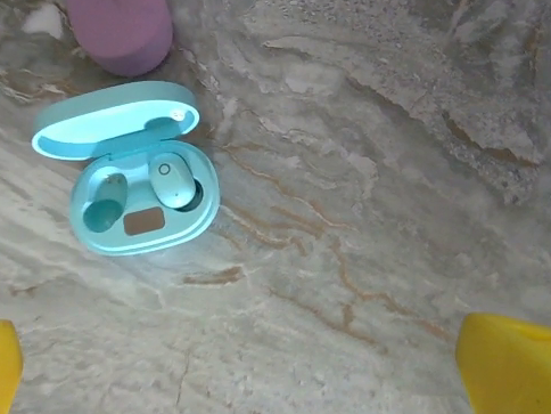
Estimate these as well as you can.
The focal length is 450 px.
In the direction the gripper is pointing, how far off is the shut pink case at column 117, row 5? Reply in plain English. For the fingertips to be even with the shut pink case at column 117, row 5, the arm must advance 4.9 in.
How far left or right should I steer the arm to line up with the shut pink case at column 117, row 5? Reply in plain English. The side-to-side move that centers the gripper on the shut pink case at column 117, row 5 is 1.9 in to the left.
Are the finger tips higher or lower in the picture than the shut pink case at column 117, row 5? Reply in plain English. The finger tips are lower in the picture.
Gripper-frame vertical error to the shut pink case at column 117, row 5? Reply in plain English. For the arm to point straight at the shut pink case at column 117, row 5, its up/down shift in the gripper's frame is 2.2 in up.
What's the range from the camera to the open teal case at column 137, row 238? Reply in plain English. The open teal case at column 137, row 238 is at a depth of 6.5 in.
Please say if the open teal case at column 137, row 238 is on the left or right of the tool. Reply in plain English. Measured against the claw, the open teal case at column 137, row 238 lies left.
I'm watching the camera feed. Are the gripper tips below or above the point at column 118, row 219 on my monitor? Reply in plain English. In the picture, the gripper tips are below the point at column 118, row 219.
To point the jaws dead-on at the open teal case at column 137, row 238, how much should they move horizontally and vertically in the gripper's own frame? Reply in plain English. The sideways and vertical offset from the gripper's axis to the open teal case at column 137, row 238 is 1.5 in to the left and 0.8 in down.
